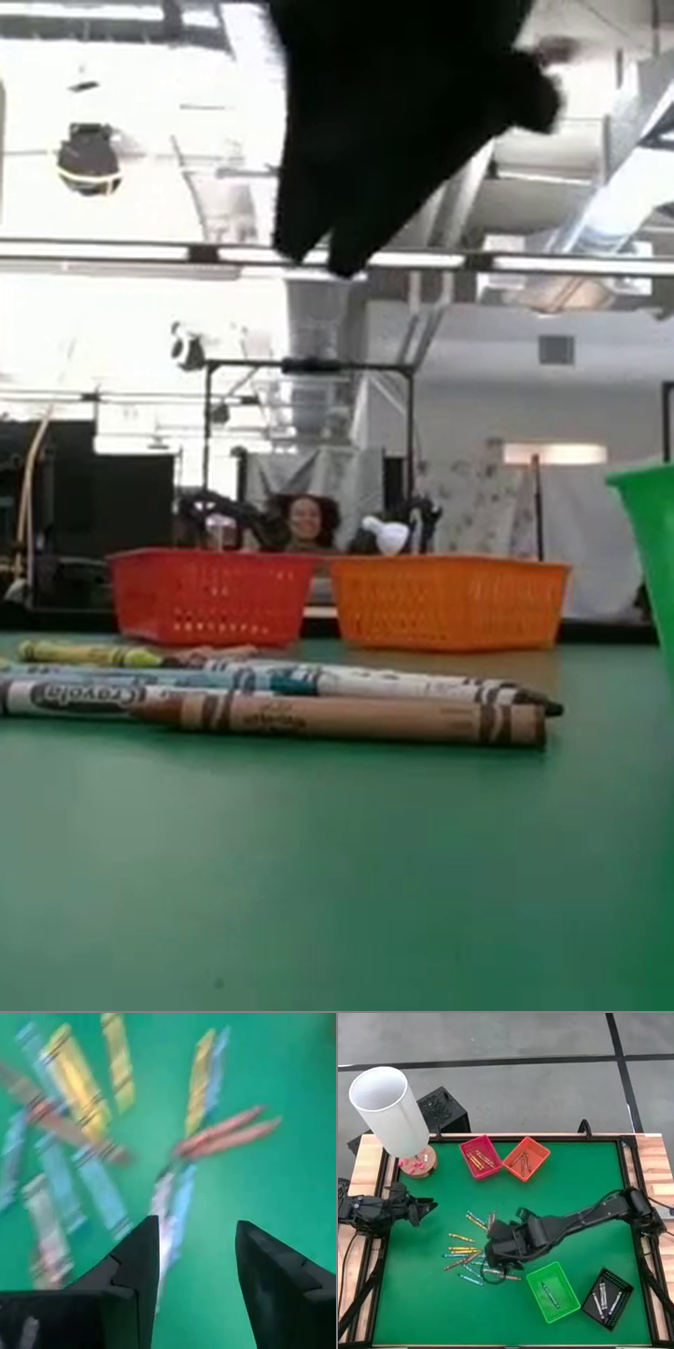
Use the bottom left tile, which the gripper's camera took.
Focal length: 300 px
The sideways correction needed to align the end effector with the crayons at x=70, y=1134 is 9.5 cm to the left.
The approach depth from the fingertips to the crayons at x=70, y=1134 is about 16.0 cm.
The tool-frame vertical offset from the gripper line to the crayons at x=70, y=1134 comes out to 0.3 cm up.
